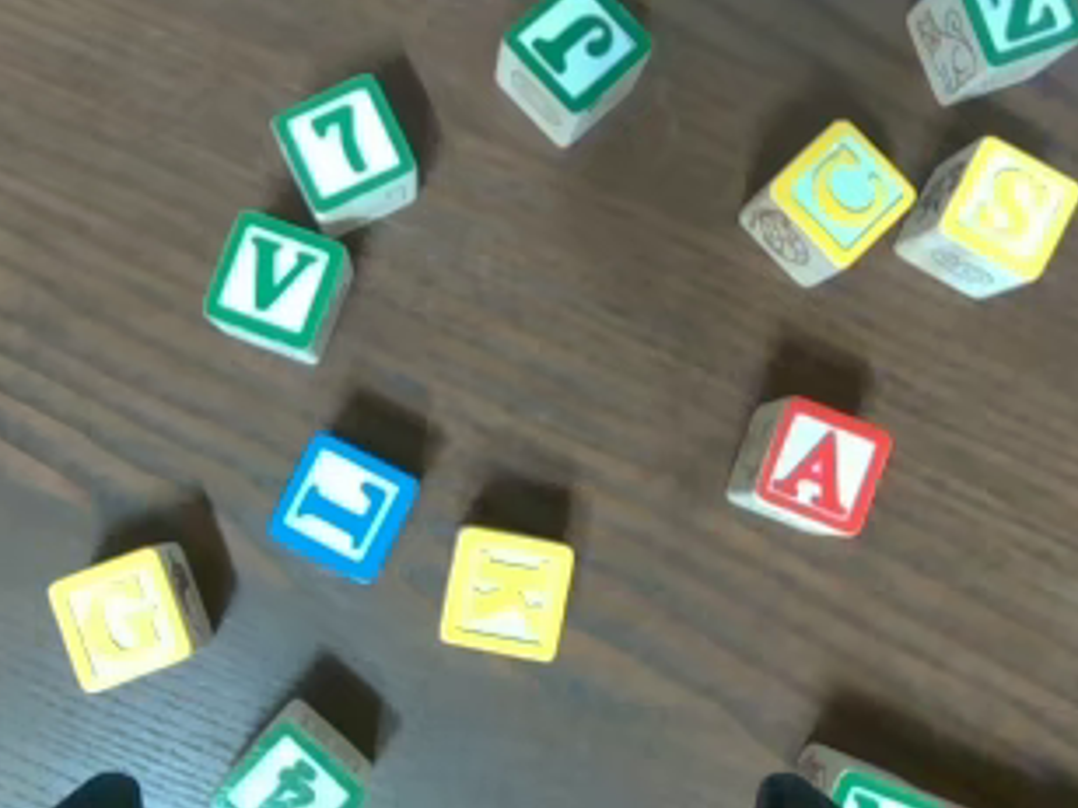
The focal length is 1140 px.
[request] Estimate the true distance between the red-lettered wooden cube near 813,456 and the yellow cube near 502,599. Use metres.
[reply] 0.089
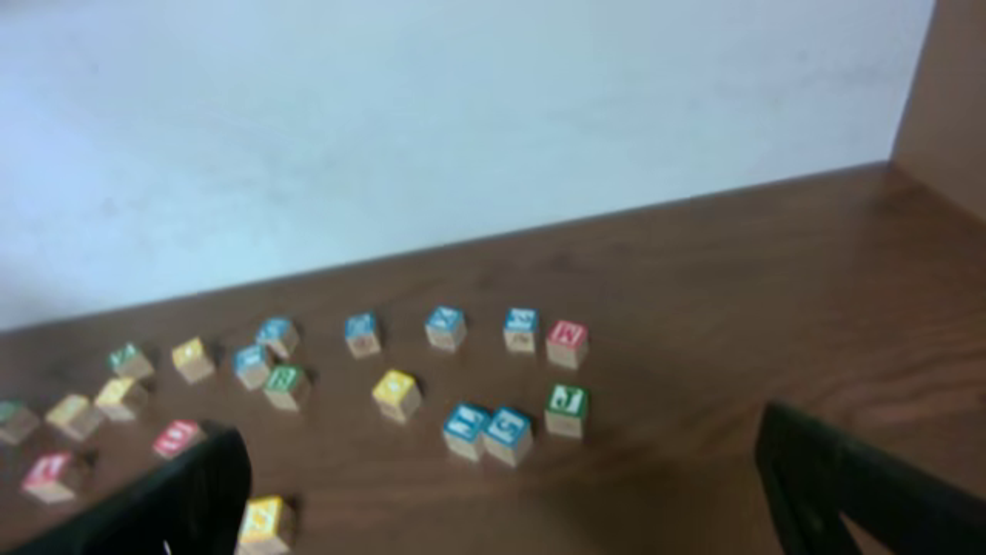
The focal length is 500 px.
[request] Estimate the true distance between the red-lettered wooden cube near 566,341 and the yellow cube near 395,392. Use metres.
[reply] 0.163
